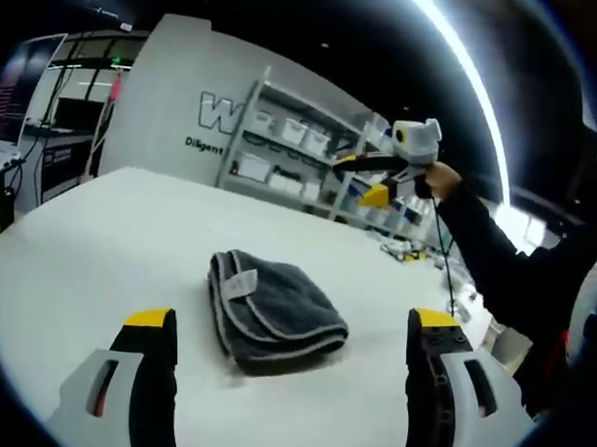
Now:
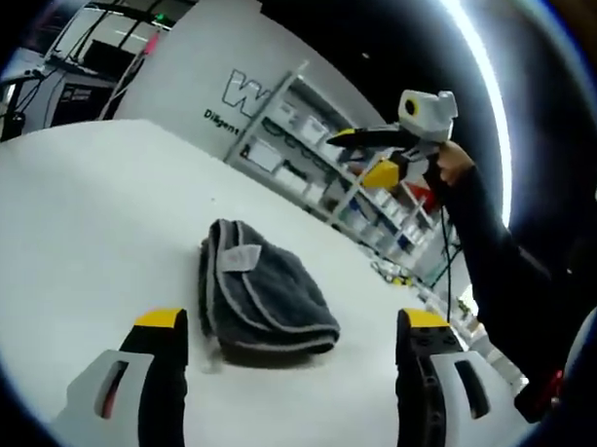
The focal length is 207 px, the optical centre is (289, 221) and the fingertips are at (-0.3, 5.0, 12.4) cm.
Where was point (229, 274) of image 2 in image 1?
[233, 301]
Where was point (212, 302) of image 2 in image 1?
[223, 328]
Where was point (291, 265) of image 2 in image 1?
[290, 277]
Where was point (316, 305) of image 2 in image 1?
[320, 308]
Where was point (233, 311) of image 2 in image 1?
[241, 332]
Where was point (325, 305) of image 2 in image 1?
[330, 305]
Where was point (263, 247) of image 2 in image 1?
[259, 270]
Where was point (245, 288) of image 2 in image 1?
[251, 309]
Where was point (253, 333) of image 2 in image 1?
[263, 347]
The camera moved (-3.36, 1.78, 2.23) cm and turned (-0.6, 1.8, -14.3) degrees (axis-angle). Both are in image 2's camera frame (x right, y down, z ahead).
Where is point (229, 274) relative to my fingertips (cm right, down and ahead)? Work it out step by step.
In image 1: (233, 301)
Lens distortion: too large to triangulate
Depth: about 21.2 cm
Right of the camera: about -6.5 cm
Down from the camera: about 5.6 cm
Offset = (right, down, depth) - fingertips = (-6.5, 5.6, 21.2) - (-0.3, 5.0, 12.4) = (-6.2, 0.6, 8.8) cm
Between the fingers? no
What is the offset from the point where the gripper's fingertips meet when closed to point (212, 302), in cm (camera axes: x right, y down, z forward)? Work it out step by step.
In image 1: (223, 328)
Lens distortion: too large to triangulate
Depth: about 17.3 cm
Right of the camera: about -7.1 cm
Down from the camera: about 7.5 cm
Offset = (right, down, depth) - fingertips = (-7.1, 7.5, 17.3) - (-0.3, 5.0, 12.4) = (-6.8, 2.5, 4.9) cm
Between the fingers? no
